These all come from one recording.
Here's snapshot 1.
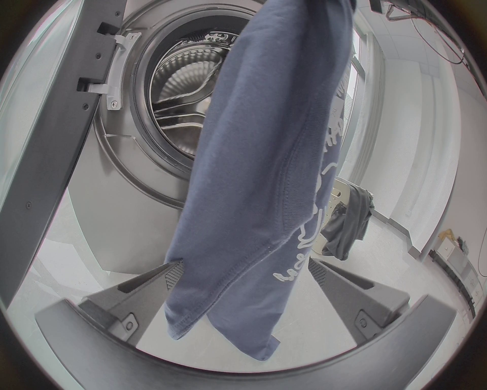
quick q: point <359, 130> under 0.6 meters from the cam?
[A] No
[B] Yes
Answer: A
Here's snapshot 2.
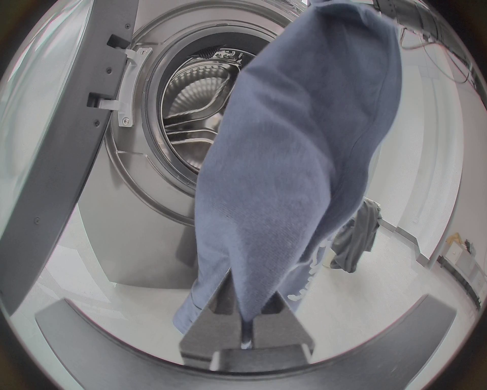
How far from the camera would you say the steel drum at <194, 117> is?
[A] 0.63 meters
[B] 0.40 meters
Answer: B
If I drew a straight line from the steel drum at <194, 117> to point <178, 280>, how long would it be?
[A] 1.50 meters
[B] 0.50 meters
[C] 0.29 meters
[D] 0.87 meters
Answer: B
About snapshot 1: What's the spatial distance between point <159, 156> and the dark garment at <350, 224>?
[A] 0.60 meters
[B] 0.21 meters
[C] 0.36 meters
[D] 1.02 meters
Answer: A
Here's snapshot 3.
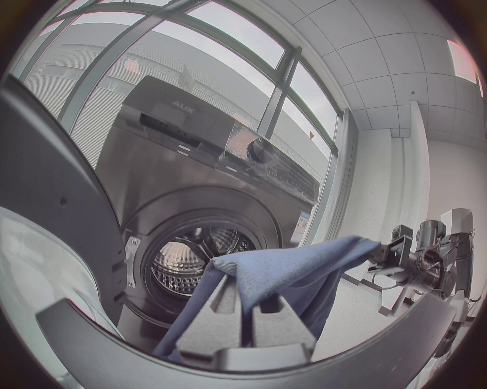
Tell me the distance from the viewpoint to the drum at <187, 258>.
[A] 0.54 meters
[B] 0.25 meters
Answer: A
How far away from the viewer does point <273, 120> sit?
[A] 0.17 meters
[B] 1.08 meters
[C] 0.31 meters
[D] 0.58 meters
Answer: B
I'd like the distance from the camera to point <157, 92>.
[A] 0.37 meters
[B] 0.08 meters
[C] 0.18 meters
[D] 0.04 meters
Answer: C
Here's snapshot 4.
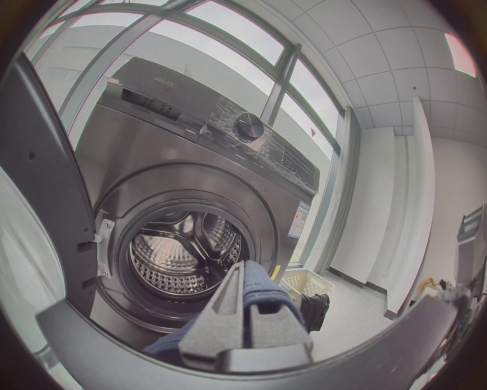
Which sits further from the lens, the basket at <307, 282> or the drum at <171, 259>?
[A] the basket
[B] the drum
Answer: A
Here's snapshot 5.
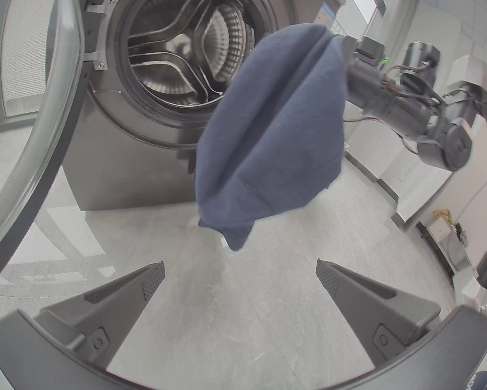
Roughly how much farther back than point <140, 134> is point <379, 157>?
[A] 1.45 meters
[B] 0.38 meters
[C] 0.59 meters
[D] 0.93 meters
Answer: A
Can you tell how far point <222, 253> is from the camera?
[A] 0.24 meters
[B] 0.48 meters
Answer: B
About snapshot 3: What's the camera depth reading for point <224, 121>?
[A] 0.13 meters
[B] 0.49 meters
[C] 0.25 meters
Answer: C
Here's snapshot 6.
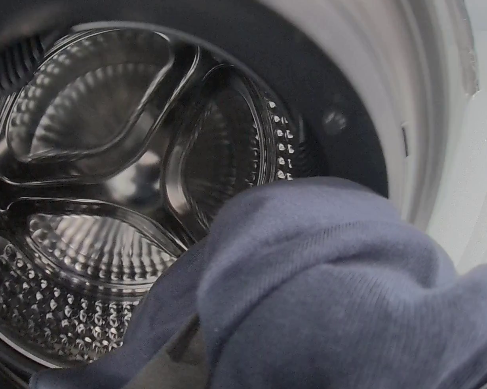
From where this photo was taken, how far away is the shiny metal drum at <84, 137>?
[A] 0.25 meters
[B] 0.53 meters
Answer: A
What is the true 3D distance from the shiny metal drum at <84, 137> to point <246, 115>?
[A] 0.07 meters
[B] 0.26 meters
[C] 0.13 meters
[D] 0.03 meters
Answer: B
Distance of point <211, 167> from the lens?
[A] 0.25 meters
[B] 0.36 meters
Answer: B
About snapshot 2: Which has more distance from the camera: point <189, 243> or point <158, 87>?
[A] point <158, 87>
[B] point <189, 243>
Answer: B
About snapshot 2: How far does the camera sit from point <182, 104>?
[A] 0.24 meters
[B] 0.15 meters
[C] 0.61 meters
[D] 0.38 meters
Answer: D
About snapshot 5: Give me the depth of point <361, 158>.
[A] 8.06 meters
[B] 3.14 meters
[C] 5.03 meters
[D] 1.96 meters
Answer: D
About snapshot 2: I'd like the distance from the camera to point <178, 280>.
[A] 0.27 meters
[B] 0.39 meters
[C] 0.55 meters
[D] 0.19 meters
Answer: A
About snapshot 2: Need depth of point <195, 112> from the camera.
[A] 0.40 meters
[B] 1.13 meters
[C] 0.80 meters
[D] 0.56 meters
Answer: A
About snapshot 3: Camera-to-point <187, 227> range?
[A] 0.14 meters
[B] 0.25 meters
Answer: B
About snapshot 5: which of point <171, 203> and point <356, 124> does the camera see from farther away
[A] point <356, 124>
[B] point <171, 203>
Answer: A
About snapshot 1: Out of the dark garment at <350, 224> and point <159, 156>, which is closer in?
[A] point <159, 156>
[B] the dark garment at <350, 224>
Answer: A
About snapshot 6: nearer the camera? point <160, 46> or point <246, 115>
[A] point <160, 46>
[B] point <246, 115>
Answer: A
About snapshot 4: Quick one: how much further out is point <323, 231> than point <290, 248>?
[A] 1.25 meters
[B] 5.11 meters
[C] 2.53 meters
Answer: A
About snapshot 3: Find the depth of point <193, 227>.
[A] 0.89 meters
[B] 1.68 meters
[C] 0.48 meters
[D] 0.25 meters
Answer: D
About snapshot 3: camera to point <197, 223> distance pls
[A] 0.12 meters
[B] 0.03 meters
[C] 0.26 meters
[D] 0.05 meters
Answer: C
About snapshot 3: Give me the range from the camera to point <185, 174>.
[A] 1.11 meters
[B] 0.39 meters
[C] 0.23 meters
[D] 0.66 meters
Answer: C
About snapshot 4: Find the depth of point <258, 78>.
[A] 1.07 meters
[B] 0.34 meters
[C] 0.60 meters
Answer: A
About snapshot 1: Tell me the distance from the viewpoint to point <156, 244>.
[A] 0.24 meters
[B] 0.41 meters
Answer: A
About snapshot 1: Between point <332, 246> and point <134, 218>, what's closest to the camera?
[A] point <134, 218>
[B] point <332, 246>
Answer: A
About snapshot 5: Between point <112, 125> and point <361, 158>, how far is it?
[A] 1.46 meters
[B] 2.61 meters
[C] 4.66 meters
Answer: B
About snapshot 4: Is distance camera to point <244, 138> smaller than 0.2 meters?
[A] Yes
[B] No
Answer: B
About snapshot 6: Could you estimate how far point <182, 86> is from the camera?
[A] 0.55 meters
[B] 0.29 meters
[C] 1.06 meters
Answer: B
